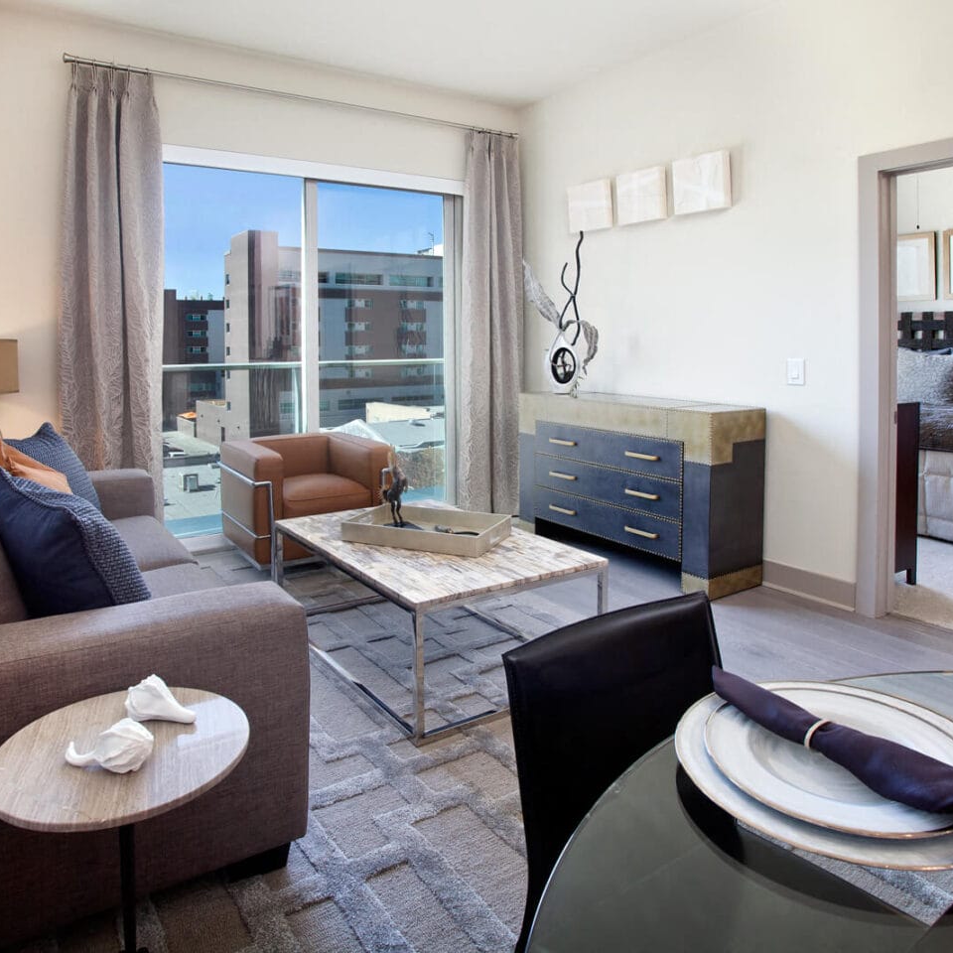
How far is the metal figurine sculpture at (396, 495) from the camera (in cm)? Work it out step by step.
Edges: (396, 465), (394, 525)
Actual size ~ 23.1 cm
Size in pixels = sqrt((396 - 394)**2 + (525 - 465)**2) = 60 px
Focal length ~ 830 px
Depth = focal length * actual size / size in pixels = 830 * 23.1 / 60 = 319.6 cm
